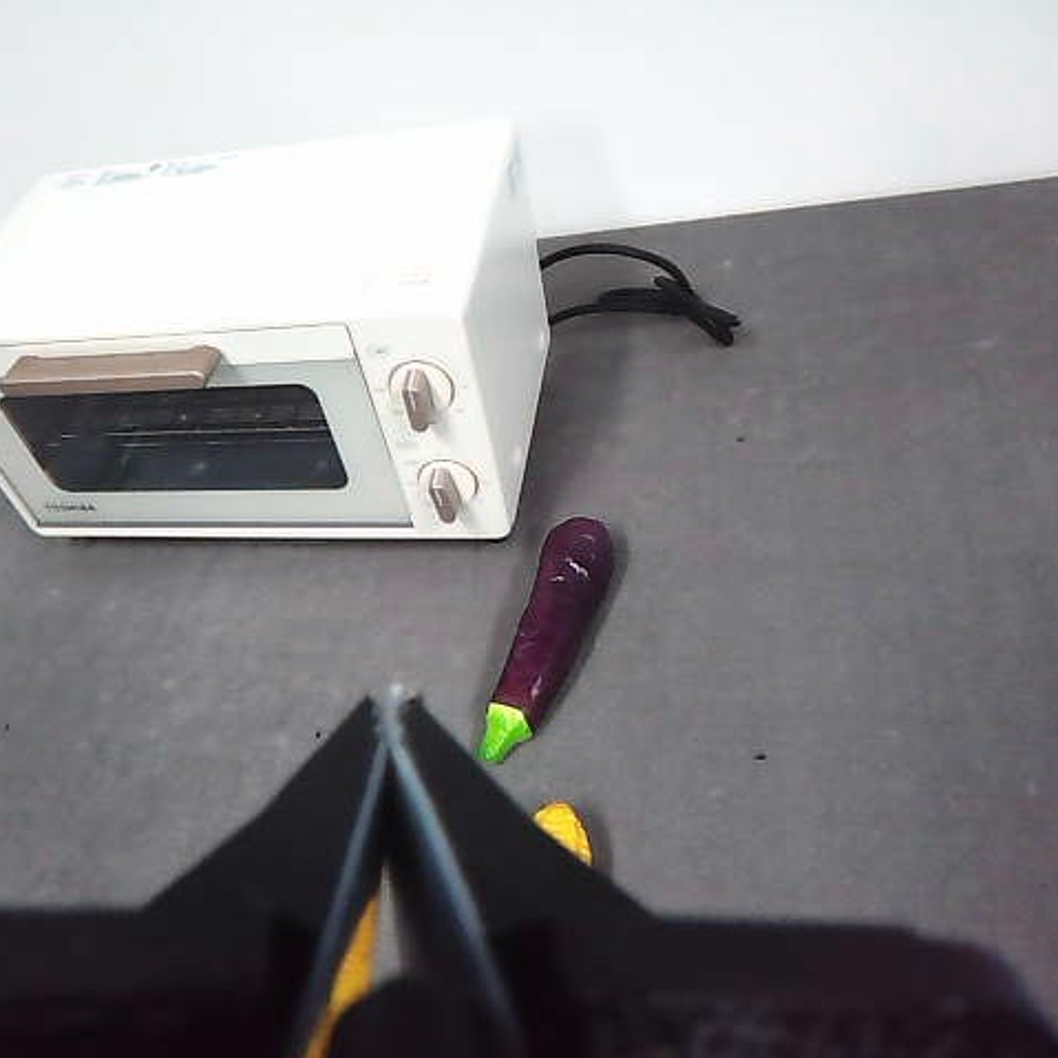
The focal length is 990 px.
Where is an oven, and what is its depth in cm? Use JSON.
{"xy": [250, 341], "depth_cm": 55.2}
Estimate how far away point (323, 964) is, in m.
0.079
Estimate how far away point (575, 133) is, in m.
0.833
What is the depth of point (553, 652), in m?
0.562
